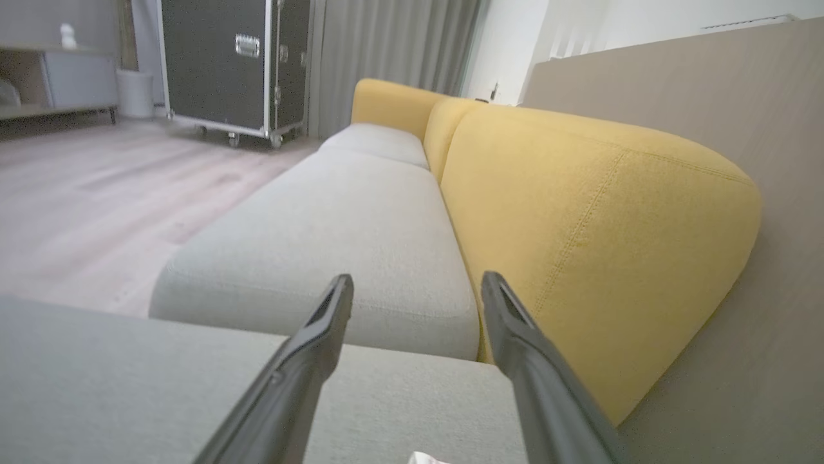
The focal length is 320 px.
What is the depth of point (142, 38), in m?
2.705
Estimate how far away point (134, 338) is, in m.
0.320
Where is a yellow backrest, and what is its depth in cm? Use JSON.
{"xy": [605, 210], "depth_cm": 41.1}
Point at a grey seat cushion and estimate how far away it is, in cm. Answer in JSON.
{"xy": [124, 385], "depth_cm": 26.8}
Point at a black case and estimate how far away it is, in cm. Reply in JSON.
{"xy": [235, 42], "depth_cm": 200.4}
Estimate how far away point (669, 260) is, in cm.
42.4
